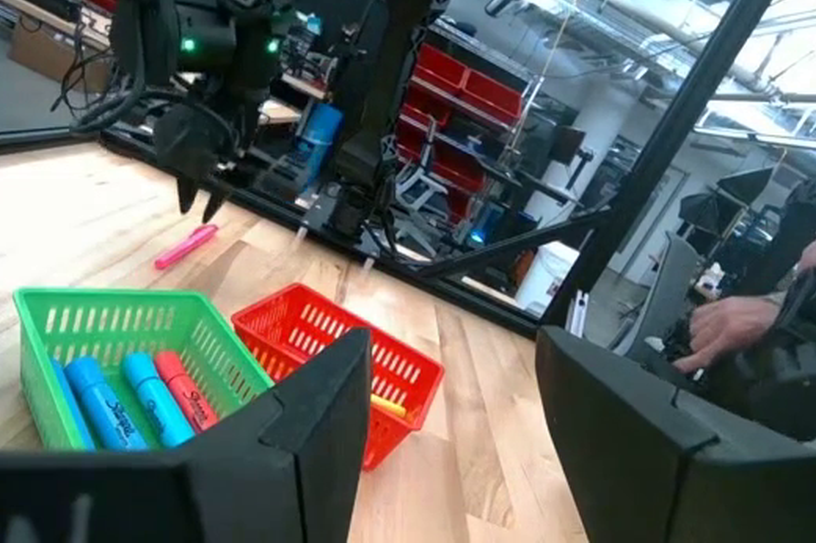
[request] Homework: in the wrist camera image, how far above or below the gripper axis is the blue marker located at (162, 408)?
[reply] 12.7 centimeters down.
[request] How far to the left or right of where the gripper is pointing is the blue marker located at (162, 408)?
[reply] 15.8 centimeters left.
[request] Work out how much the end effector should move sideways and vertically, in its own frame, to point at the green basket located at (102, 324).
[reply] 20.4 centimeters left; 8.7 centimeters down.
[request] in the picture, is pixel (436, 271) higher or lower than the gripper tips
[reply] Higher.
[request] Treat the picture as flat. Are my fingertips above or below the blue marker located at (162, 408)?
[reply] Above.
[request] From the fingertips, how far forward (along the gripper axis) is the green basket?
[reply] 18.7 centimeters.
